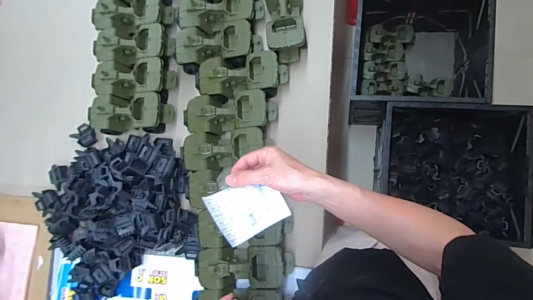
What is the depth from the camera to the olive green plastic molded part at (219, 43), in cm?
67.7
